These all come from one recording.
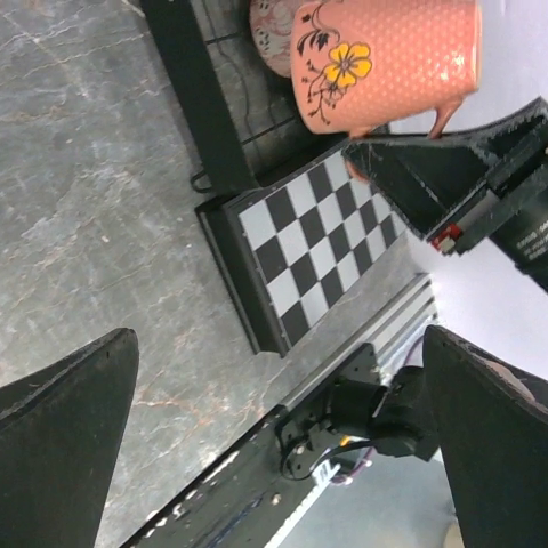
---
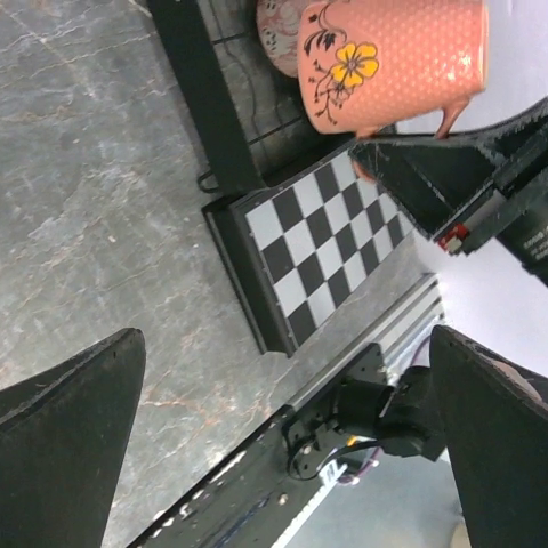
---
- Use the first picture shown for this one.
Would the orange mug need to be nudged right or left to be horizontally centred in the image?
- left
